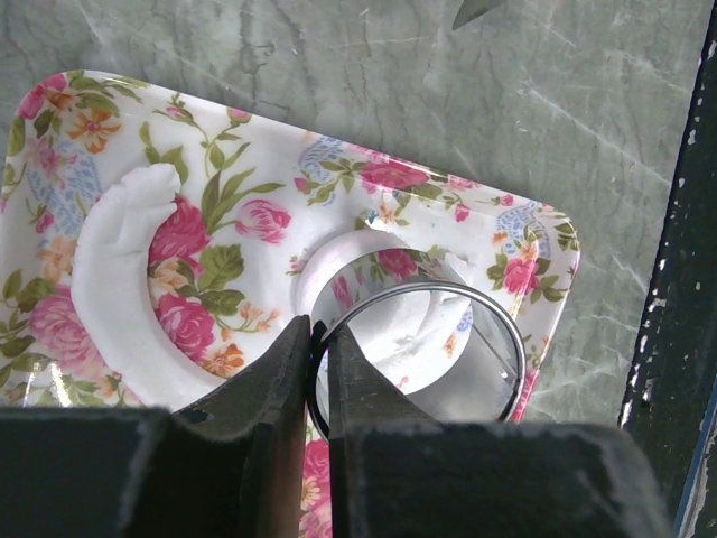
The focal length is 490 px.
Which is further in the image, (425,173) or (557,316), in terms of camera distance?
(557,316)

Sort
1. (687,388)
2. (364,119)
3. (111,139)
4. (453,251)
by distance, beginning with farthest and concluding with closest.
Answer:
1. (687,388)
2. (453,251)
3. (364,119)
4. (111,139)

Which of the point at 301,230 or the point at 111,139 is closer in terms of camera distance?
the point at 111,139

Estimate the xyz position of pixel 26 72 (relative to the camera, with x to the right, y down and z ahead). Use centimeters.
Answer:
(-10.5, -6.2, 14.7)

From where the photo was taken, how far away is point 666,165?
23.2 centimetres

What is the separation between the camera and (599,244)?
0.232m

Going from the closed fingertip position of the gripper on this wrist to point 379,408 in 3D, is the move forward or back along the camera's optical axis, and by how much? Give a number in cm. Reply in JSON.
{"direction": "back", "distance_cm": 6.8}

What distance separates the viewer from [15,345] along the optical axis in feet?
0.520

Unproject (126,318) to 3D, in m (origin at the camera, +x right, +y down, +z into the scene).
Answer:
(-0.080, 0.017, 0.164)

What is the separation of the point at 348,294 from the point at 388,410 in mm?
64

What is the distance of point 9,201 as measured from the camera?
0.460 ft

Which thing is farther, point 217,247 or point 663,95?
point 663,95

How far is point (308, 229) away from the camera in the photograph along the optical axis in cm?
18.5

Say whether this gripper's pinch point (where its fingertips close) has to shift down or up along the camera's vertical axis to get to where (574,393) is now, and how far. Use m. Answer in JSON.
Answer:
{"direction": "down", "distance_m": 0.046}

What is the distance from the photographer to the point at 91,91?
14.4 centimetres

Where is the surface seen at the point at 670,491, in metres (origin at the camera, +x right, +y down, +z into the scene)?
(0.189, 0.135, 0.296)

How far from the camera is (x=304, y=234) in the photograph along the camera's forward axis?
185mm

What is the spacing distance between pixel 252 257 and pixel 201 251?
0.062 ft

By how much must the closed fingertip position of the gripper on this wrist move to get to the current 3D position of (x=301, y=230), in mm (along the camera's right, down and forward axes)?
(-10, -33, 35)

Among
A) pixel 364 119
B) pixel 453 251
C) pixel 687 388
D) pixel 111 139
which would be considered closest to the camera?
pixel 111 139

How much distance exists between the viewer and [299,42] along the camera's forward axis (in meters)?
0.169

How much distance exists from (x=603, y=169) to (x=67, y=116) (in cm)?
21.5

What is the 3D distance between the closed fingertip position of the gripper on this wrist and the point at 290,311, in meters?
0.045

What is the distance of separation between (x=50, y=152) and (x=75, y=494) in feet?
0.503

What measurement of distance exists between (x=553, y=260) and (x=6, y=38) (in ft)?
0.710

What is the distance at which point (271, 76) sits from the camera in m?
0.169

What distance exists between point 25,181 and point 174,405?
9.3 centimetres
